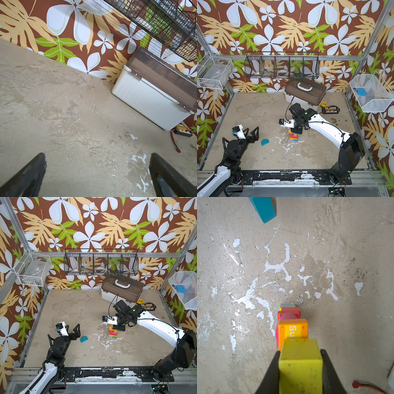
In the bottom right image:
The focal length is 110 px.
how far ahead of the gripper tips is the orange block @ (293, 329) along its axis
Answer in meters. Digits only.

0.017

